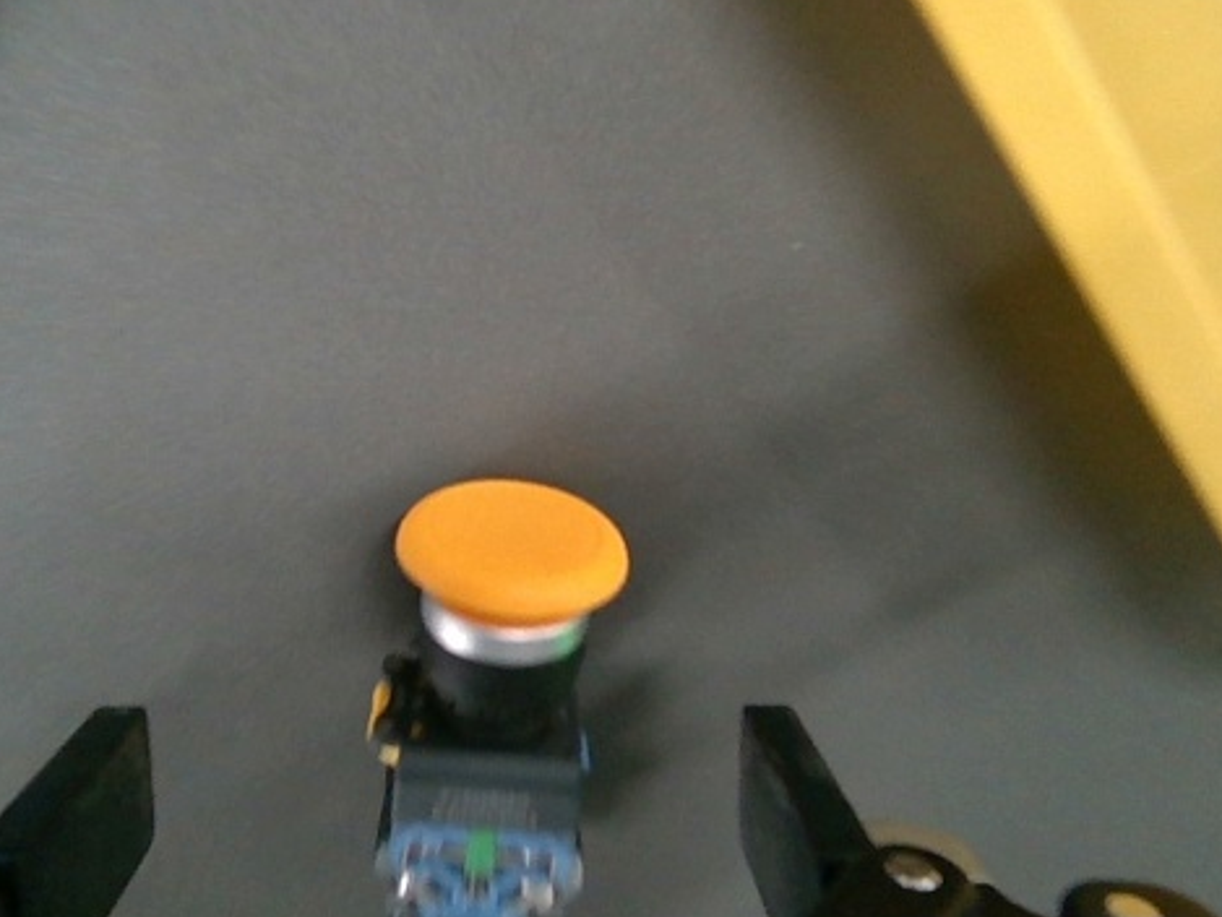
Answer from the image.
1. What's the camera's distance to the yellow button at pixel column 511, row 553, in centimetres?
17.0 cm
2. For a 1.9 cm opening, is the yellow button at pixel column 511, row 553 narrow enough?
no
